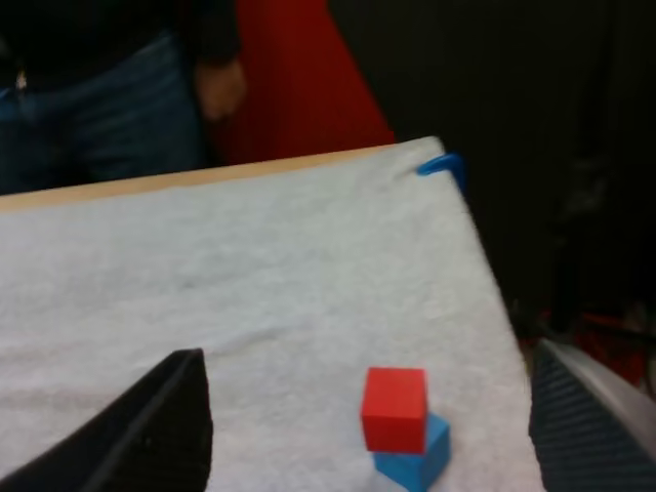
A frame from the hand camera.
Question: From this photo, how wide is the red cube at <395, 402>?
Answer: 41mm

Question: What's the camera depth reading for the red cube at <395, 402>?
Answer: 398mm

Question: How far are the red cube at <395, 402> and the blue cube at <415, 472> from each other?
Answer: 52mm

